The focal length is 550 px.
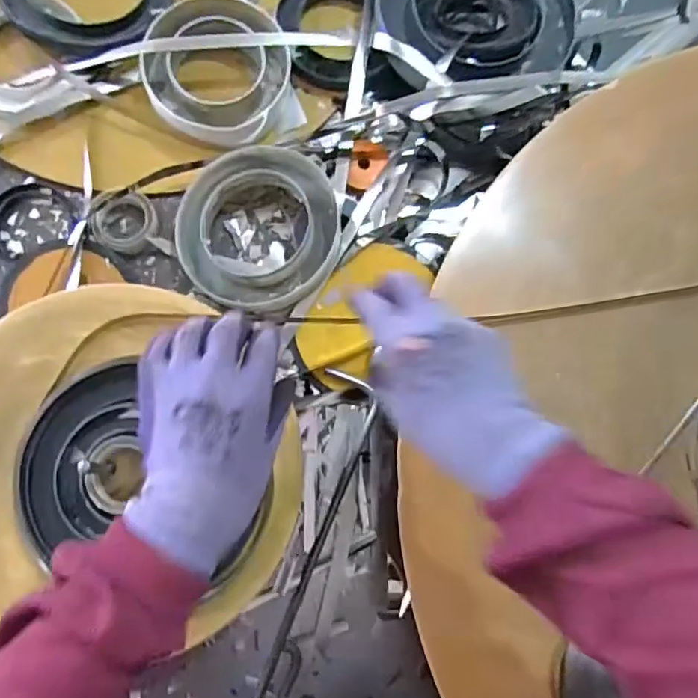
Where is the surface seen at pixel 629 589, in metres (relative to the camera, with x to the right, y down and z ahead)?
(0.129, 0.113, 0.256)

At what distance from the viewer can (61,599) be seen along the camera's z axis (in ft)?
0.839

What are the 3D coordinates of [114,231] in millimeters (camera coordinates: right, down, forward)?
(-218, -106, 507)

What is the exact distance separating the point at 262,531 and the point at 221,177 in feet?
1.029

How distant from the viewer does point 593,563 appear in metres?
0.266

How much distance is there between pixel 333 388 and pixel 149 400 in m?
0.204

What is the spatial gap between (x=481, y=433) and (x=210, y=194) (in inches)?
13.37

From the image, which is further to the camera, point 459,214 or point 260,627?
point 459,214

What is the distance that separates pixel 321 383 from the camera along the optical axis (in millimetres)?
491

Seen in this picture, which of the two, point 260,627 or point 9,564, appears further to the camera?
point 260,627

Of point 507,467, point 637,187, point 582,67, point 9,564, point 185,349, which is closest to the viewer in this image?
point 507,467

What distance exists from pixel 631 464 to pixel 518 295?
0.540 ft

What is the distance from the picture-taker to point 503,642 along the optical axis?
0.403 m

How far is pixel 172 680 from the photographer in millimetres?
418

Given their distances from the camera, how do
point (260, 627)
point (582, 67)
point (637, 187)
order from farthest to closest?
point (582, 67), point (637, 187), point (260, 627)

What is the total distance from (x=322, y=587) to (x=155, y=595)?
0.706 feet

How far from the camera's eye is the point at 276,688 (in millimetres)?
427

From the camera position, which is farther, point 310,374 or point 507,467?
point 310,374

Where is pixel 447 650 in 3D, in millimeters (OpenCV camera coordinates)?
(74, 230, 400)

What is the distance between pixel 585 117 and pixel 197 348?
42.0 cm

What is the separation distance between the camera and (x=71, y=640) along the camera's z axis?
241 mm

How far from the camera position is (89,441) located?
1.325ft

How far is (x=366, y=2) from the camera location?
0.573 meters
